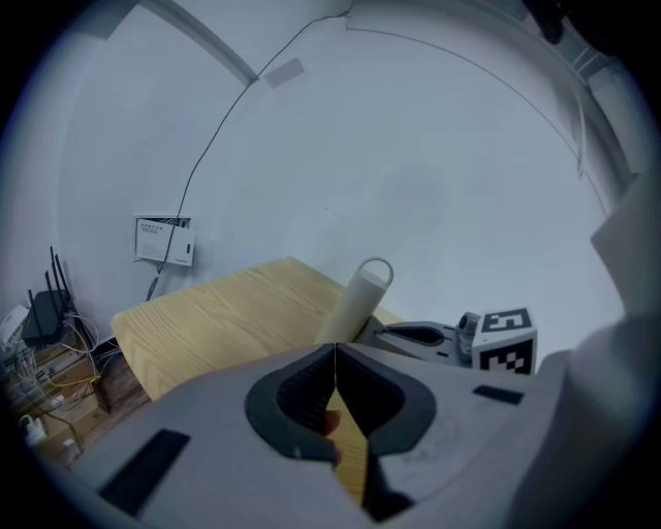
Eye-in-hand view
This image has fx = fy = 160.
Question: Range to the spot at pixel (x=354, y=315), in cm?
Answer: 23.1 centimeters

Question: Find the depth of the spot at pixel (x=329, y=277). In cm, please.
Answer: 64.9 centimeters

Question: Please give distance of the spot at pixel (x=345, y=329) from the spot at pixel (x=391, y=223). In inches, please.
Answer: 17.7 inches

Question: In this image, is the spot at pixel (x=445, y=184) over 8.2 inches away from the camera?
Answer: yep

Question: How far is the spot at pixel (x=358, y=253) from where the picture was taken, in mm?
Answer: 600 millimeters

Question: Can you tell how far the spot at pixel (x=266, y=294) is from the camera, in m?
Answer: 0.362 meters

